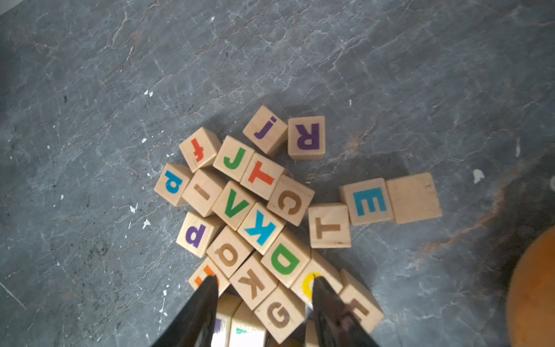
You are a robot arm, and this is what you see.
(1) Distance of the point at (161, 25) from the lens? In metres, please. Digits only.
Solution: 0.234
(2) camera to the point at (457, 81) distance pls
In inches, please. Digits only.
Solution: 6.4
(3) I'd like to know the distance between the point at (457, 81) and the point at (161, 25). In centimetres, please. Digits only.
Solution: 31.1
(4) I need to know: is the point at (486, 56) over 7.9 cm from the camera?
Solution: yes
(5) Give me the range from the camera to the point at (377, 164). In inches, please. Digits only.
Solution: 6.8
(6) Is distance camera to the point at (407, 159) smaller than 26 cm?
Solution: yes
